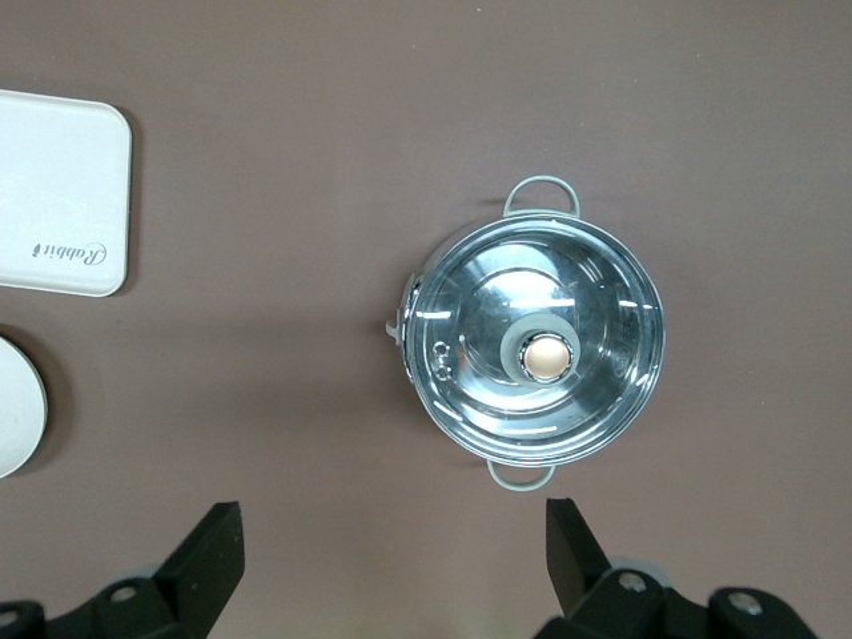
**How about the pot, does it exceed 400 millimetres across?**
Nope.

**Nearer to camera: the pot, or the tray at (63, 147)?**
The pot.

